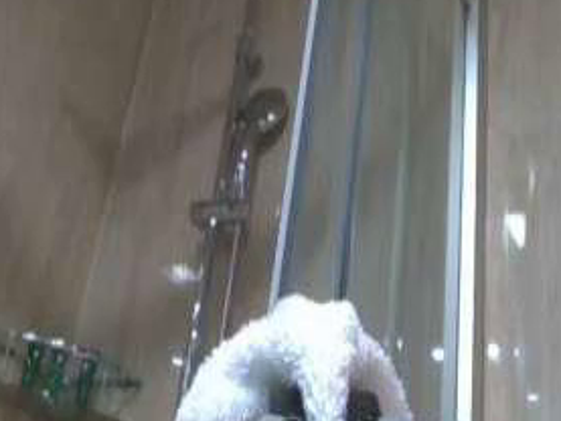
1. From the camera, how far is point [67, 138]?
The depth is 51.7in.
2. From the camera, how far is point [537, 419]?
The depth is 33.8in.
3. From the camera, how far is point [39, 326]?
The depth is 49.4in.
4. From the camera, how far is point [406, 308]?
The depth is 32.9in.
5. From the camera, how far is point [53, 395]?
The depth is 48.3in.
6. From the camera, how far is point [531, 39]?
The depth is 39.3in.
